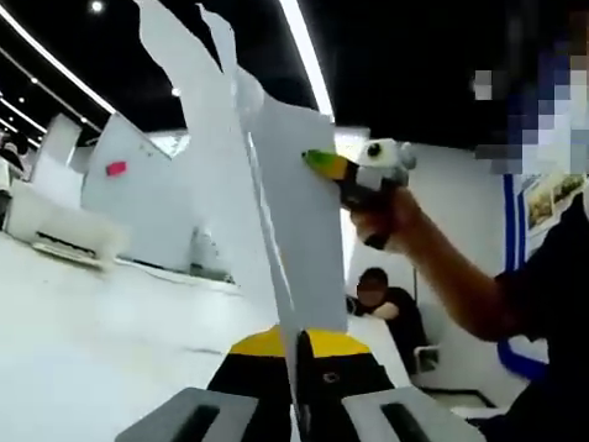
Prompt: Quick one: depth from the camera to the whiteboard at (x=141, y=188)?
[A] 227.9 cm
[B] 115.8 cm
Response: [B]

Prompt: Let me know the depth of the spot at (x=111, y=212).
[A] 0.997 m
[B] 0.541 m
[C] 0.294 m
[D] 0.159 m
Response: [A]

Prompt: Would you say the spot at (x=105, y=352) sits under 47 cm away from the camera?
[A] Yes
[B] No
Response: [A]

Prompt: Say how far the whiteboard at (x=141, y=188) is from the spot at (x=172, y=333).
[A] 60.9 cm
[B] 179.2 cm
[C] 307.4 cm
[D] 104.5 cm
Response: [D]

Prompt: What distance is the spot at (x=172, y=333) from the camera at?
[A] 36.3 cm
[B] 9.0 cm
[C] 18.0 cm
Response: [A]

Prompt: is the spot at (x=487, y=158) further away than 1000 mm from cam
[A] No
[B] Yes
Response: [B]

